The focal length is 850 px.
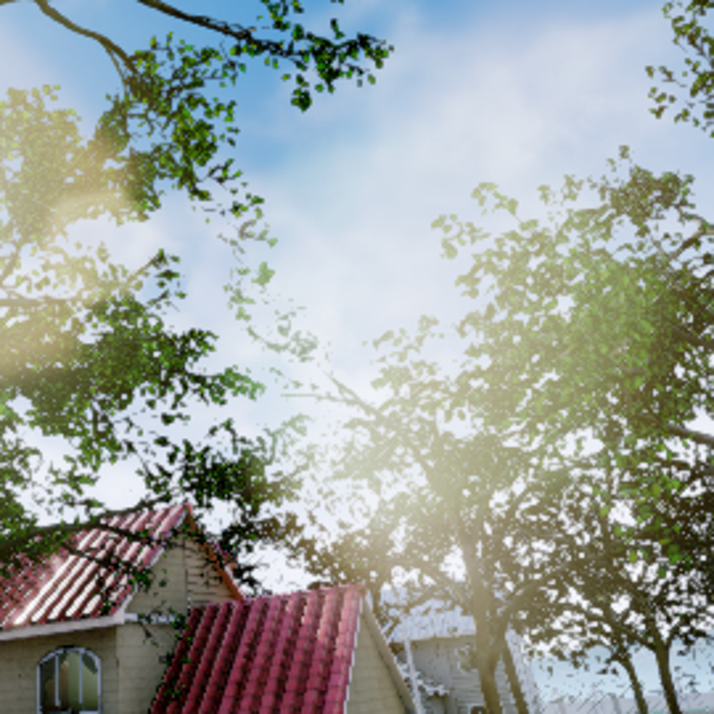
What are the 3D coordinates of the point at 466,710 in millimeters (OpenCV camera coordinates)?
(5358, 20051, 54219)

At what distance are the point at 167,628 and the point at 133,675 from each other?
2247 millimetres

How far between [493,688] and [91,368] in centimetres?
1429

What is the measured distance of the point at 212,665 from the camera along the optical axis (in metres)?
23.2

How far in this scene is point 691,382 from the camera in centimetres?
1422

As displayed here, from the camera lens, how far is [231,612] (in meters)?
24.9

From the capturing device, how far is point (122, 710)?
2111 centimetres

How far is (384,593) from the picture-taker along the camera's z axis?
61.8 metres

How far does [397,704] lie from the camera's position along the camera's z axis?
83.8 ft

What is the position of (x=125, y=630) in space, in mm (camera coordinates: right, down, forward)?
(-6173, 7016, 21971)

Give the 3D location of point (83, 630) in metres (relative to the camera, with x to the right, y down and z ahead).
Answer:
(-7.27, 7.06, 21.82)

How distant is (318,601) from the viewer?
24.2m

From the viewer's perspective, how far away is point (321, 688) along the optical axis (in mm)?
21391

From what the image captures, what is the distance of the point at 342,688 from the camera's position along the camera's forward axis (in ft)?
69.6
